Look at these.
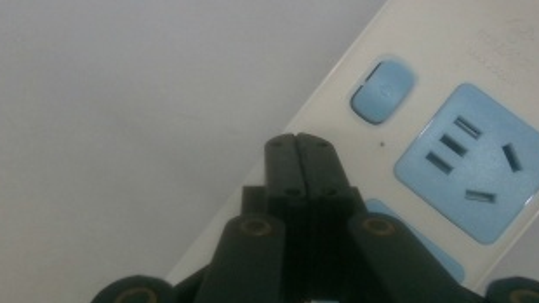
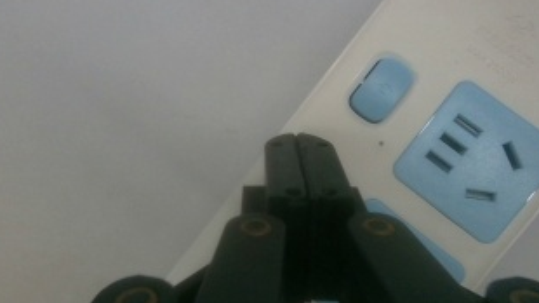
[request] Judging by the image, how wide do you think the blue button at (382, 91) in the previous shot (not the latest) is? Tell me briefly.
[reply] Looks like 1.2 centimeters.
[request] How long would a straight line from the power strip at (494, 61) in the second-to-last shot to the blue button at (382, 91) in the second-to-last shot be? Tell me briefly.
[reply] Straight line: 3.3 centimeters.
